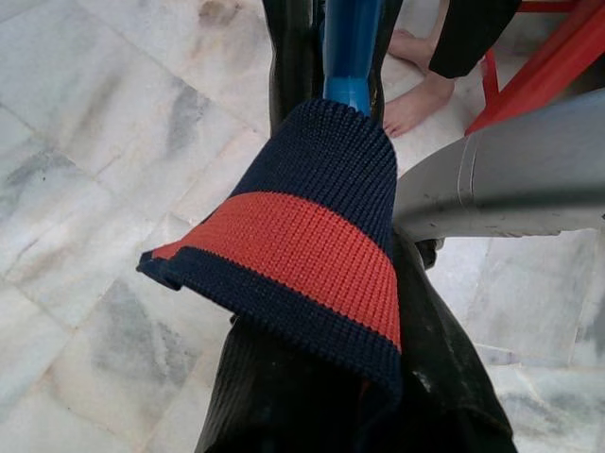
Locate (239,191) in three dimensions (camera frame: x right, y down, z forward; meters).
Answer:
(-0.012, -0.006, 0.068)

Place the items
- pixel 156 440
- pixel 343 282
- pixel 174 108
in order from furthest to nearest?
pixel 174 108 → pixel 156 440 → pixel 343 282

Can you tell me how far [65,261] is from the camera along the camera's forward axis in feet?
2.67

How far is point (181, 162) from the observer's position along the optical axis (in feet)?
2.87

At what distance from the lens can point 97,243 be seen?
32.41 inches

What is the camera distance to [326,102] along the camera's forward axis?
0.235ft

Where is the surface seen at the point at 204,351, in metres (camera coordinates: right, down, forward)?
(-0.204, 0.254, 0.777)

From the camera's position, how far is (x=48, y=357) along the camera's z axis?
76.8cm

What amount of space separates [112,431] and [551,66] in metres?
1.06

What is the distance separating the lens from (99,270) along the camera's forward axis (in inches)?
31.89

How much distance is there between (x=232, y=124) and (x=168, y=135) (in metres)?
0.15

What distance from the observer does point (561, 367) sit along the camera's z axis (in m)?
0.78

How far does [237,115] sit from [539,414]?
35.44 inches

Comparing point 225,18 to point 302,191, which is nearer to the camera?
point 302,191

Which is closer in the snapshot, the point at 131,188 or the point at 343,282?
the point at 343,282

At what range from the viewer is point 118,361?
76.8cm

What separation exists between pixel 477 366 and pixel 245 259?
4.3 centimetres

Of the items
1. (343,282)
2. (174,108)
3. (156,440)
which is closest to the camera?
(343,282)

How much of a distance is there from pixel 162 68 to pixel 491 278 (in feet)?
2.97

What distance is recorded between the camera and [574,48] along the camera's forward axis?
0.64 meters

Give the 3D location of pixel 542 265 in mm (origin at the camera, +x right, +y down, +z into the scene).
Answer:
(513, 86, 833)

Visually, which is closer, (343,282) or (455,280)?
(343,282)

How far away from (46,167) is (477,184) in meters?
0.92
